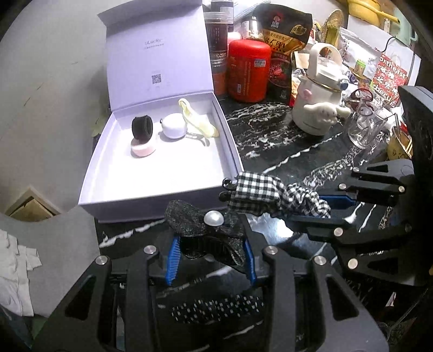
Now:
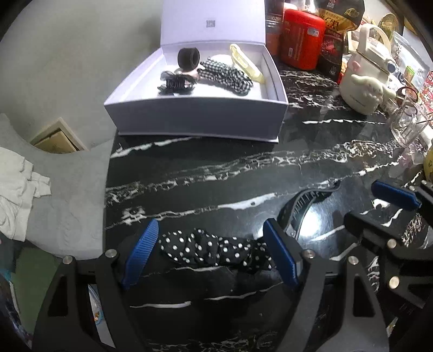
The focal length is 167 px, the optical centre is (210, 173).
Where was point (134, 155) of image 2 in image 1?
[120, 243]
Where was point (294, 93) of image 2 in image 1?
[249, 138]
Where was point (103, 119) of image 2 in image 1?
[71, 181]
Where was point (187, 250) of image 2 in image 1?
[195, 316]
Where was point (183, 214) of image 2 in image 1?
[182, 288]
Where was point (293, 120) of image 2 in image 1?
hidden
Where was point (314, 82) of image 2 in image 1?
[267, 116]
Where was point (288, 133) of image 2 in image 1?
hidden
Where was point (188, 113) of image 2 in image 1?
[158, 204]
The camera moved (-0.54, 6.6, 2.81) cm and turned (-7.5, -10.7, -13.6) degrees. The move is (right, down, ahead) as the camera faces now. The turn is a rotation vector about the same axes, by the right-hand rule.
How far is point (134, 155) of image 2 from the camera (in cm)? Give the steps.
Match in image 1: (120, 243)
Lens distortion: too large to triangulate
Depth ~ 19.6 cm
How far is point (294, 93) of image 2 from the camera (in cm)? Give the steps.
Match in image 1: (249, 138)
Lens distortion: too large to triangulate
Depth ~ 24.5 cm
